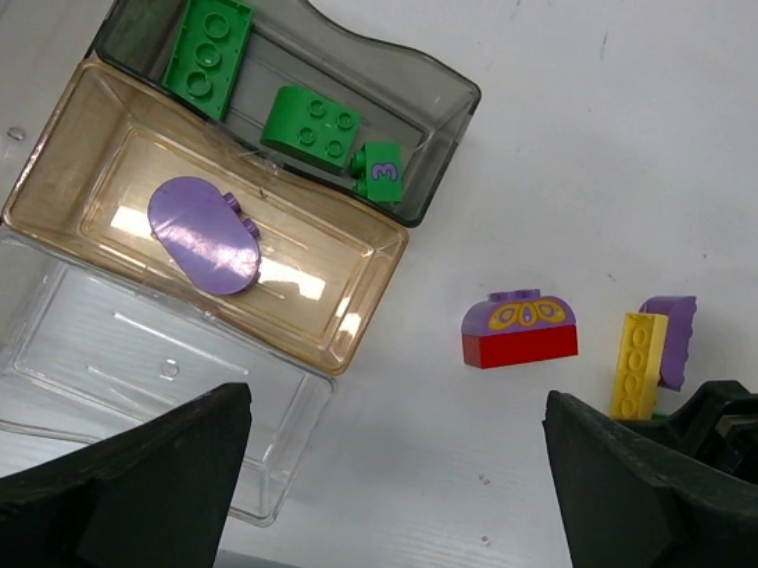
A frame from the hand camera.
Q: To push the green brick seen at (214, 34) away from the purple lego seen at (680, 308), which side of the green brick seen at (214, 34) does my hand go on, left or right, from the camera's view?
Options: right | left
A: right
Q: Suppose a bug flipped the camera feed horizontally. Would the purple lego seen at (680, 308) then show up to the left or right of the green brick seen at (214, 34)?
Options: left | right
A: left
